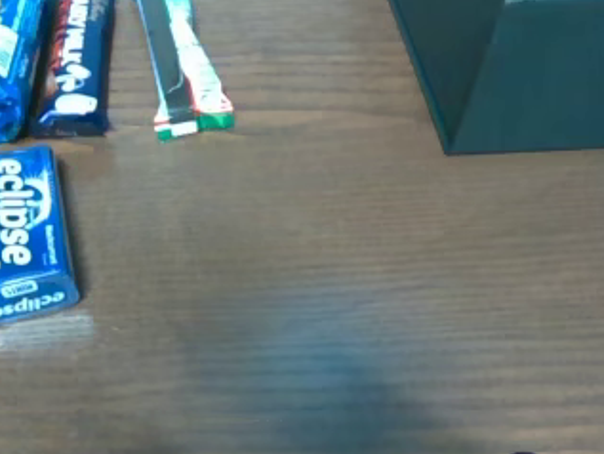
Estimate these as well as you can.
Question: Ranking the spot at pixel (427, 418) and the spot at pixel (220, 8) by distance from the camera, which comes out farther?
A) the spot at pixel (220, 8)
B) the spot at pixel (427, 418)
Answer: A

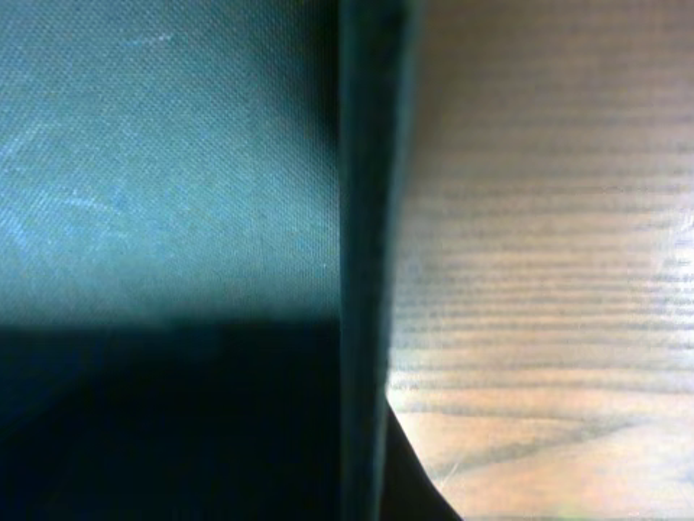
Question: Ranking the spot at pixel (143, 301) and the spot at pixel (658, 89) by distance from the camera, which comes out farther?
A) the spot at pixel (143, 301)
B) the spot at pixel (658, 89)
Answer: A

